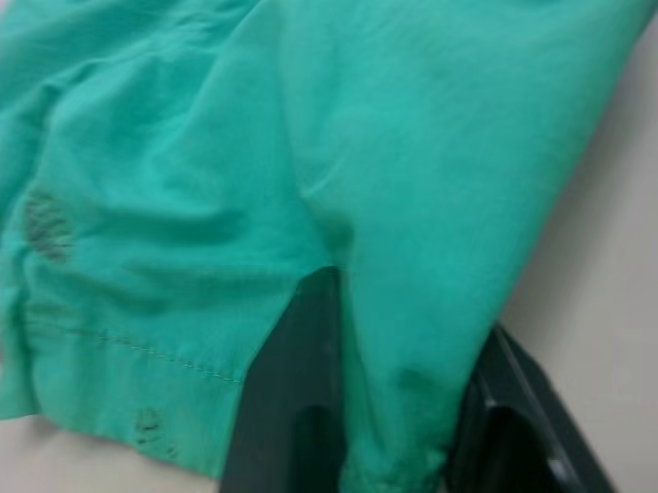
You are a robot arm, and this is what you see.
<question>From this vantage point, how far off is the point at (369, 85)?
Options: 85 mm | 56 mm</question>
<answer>85 mm</answer>
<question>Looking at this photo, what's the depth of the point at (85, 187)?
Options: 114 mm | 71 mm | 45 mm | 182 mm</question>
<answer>114 mm</answer>
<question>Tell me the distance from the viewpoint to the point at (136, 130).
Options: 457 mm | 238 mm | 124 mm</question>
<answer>124 mm</answer>
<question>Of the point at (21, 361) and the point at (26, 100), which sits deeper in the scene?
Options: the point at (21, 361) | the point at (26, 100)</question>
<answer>the point at (26, 100)</answer>
